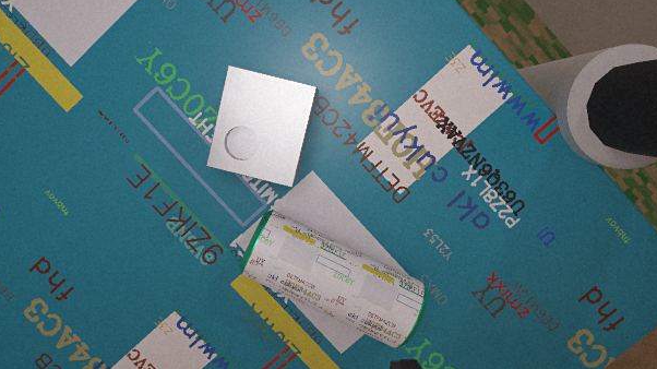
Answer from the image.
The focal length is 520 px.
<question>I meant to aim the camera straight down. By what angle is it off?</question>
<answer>About 8 degrees</answer>
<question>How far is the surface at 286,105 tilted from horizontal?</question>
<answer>About 0 degrees</answer>
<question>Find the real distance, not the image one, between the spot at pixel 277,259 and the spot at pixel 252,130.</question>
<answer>About 92 mm</answer>
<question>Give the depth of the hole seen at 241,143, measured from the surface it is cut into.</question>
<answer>About 8 mm</answer>
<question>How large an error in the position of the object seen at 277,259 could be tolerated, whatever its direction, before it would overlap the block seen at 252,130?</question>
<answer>About 26 mm</answer>
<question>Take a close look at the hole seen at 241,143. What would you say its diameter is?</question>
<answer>About 23 mm</answer>
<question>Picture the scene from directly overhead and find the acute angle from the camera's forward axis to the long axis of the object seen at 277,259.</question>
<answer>About 66 degrees</answer>
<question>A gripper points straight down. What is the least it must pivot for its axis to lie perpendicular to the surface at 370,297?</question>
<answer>About 15 degrees</answer>
